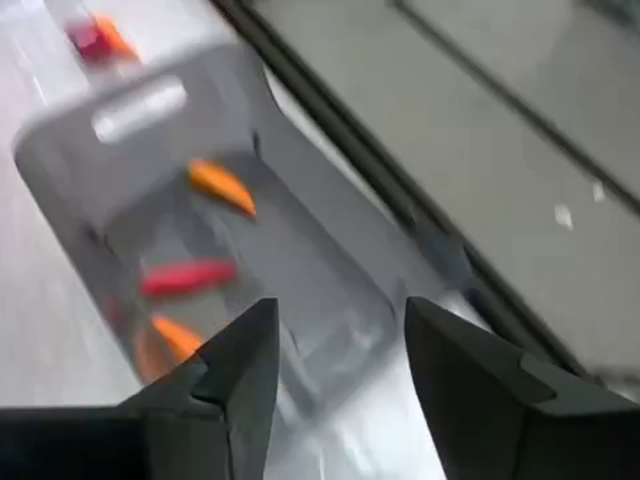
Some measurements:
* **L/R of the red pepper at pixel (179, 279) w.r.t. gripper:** left
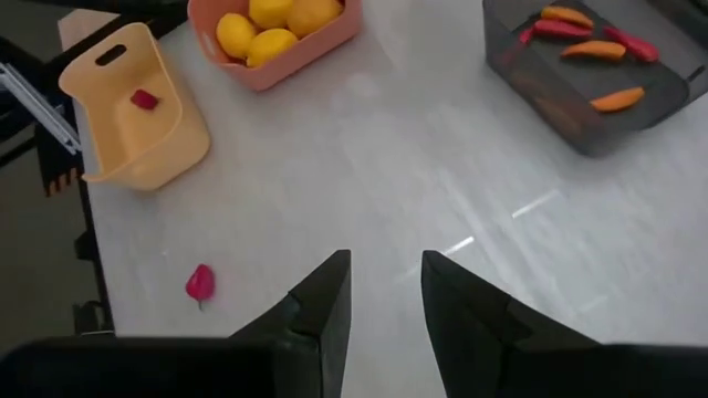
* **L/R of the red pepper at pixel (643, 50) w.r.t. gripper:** right
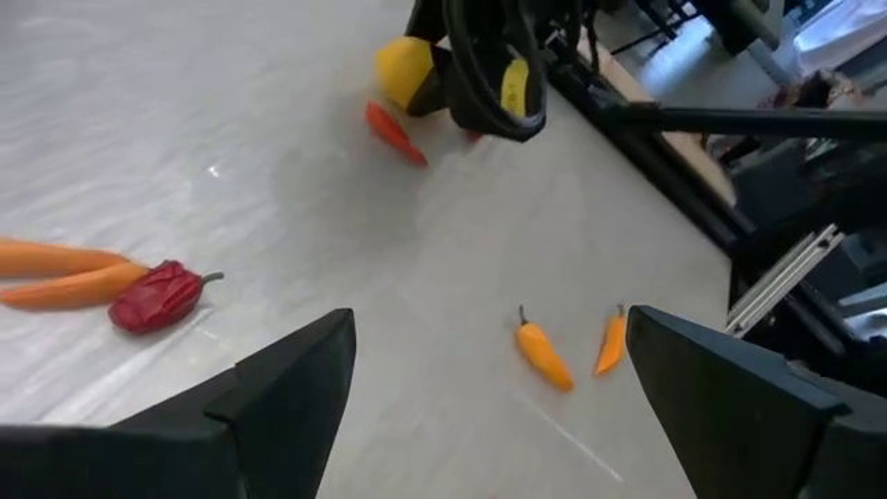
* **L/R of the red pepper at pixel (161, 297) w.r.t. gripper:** left
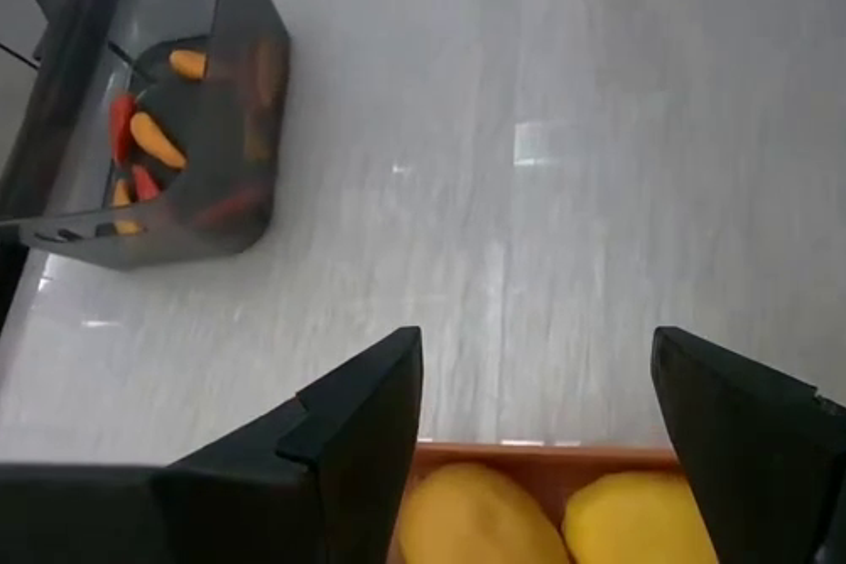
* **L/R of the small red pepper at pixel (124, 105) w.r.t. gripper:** left
